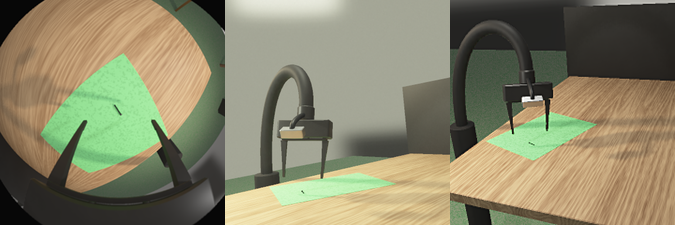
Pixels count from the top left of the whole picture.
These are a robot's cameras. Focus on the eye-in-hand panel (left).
Can you tell how far the bolt seen at 118,110 is from the camera? -> about 0.160 metres
How far back from the spot at 149,90 is the spot at 187,126 along the optical axis? -> about 0.823 metres
how far away is the spot at 30,94 from the camera in this shot -> about 0.145 metres
what's the real distance the spot at 195,141 to the bolt seen at 118,110 -> about 2.237 metres
Could you estimate how far the spot at 145,103 is from the camera? -> about 0.158 metres
Check the photo: how much farther is the spot at 195,141 than the spot at 54,120? -> about 0.982 metres
Estimate how far the spot at 33,135 lies from the spot at 54,120 in the physical scene. -> about 0.158 metres
What's the camera depth reading for the spot at 33,135? -> about 0.199 metres
